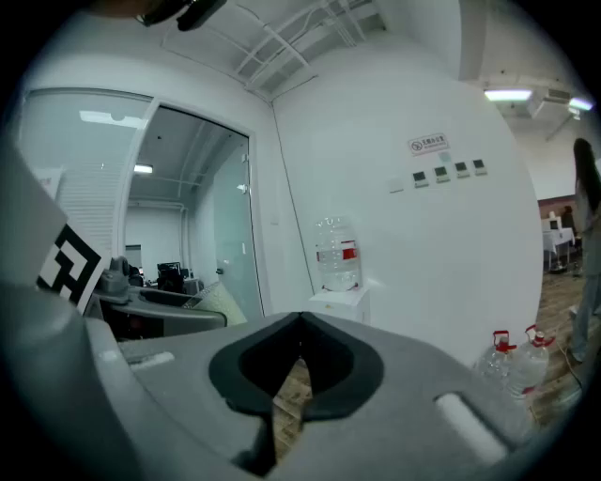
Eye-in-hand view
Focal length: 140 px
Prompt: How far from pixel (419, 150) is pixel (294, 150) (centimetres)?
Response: 105.7 centimetres

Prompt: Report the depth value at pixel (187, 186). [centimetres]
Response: 311.3 centimetres

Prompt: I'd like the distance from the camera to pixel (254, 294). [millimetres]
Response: 1171 millimetres

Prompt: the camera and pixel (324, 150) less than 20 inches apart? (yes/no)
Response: no

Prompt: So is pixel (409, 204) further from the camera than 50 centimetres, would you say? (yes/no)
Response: yes

